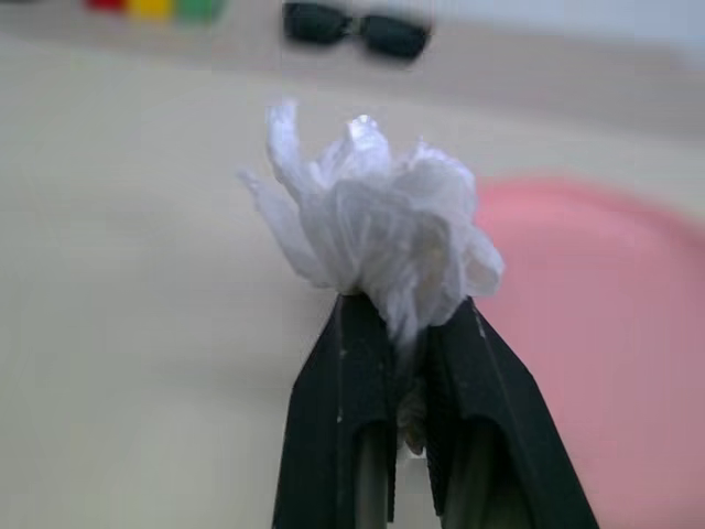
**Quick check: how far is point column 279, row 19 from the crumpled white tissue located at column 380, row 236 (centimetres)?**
47.0 cm

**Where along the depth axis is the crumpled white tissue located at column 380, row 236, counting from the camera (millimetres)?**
71 mm

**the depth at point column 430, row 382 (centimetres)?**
6.8 cm

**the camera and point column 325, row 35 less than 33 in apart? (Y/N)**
Y

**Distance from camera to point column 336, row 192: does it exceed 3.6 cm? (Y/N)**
Y

